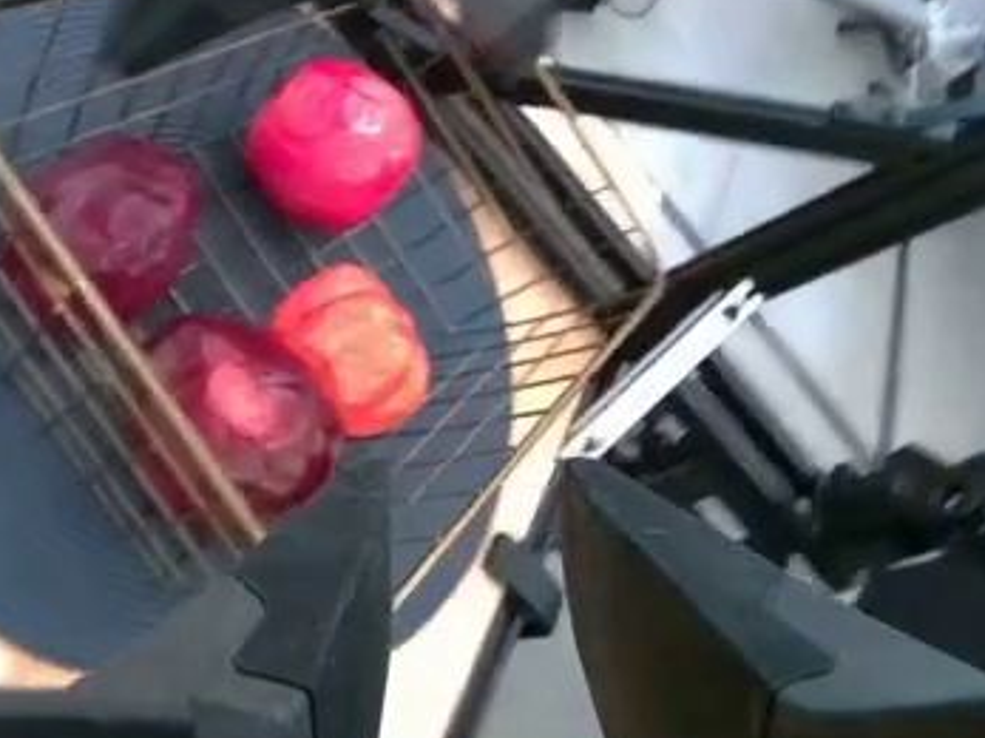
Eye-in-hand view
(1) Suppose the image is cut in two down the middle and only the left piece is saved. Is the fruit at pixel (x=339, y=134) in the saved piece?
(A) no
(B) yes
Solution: B
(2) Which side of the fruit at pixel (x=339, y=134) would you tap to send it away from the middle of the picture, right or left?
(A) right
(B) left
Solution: A
